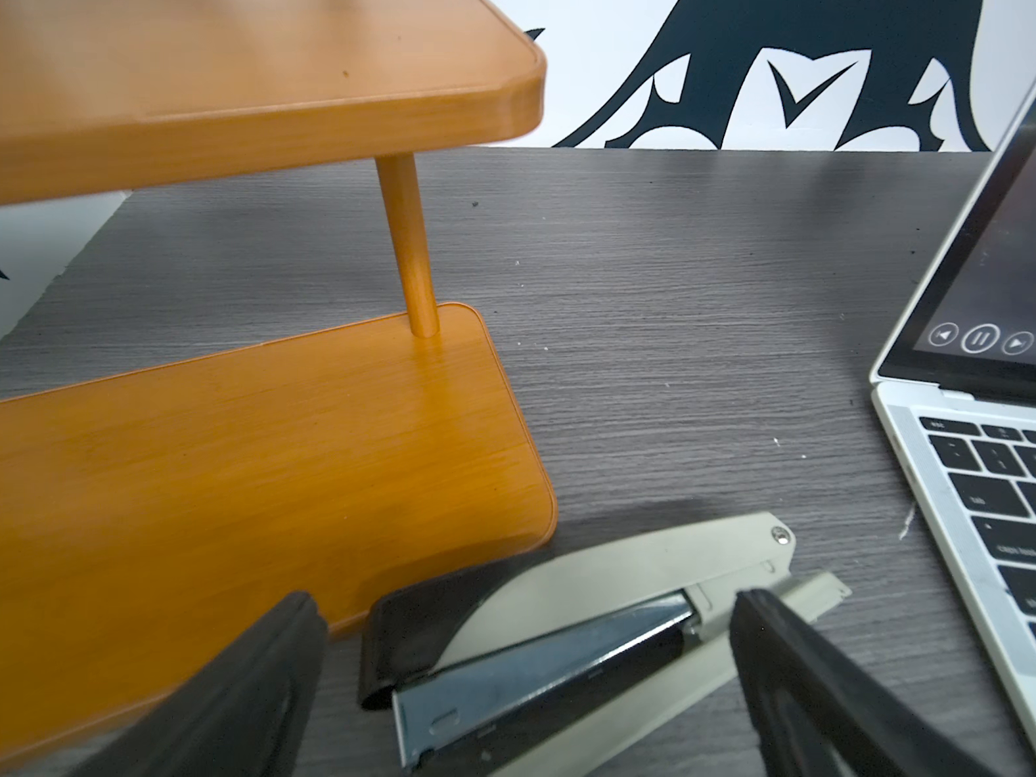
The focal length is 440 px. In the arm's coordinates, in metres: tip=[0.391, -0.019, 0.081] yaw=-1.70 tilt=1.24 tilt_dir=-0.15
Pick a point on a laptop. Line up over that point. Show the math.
Laptop: pixel (1004, 376)
Going straight down, the gripper lands at: (513, 666)
Error right in the image ≈ 0.241 m
Error up in the image ≈ 0.116 m
Image right, in the arm's axes = (cos(yaw), sin(yaw)) = (cos(-1.70), sin(-1.70)) = (-0.129, -0.992)
Image up, in the arm's axes = (-sin(yaw), cos(yaw)) = (0.992, -0.129)
Move = error right × image right + error up × image up = 0.241 × (-0.129, -0.992) + 0.116 × (0.992, -0.129) = (0.084, -0.254) m
New position = tip + move = (0.391, -0.019) + (0.084, -0.254) = (0.475, -0.273) m
Length of the move = √(0.084² + (-0.254)²) = 0.268 m
Lined up to begin with (within 0.02 m)? 0.268 ≥ 0.02, so no
